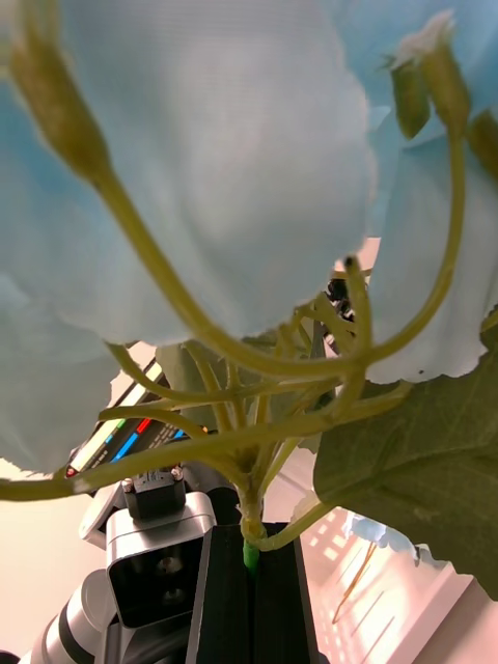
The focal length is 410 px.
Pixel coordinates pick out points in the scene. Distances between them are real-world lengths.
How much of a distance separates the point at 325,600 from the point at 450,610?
0.255m

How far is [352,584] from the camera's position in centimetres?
59.8

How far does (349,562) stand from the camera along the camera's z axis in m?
0.637

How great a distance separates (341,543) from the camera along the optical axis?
66.4cm

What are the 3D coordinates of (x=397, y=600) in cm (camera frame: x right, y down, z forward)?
(18.8, 32.6, 49.2)

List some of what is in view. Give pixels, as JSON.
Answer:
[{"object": "held blue flower", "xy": [208, 156]}]

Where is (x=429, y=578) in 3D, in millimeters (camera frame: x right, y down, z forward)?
(215, 285, 469)

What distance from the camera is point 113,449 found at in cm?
183.3

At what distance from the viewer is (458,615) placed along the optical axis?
415 millimetres

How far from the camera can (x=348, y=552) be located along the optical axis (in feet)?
2.155

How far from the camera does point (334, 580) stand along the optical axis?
64.3 cm

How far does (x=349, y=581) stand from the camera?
0.608m
